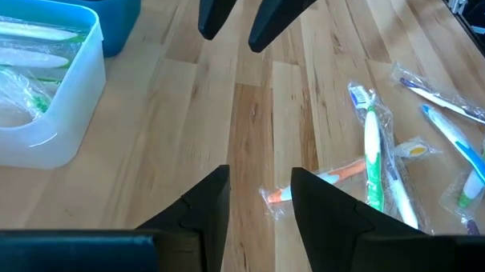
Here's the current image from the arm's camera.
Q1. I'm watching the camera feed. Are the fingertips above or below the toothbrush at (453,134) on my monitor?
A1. Below

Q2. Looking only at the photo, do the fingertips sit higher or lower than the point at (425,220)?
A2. Higher

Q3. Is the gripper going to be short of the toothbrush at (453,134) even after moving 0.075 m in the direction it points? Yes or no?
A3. Yes

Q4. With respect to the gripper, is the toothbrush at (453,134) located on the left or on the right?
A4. right

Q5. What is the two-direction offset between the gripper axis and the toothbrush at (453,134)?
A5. Right by 0.236 m, then down by 0.041 m

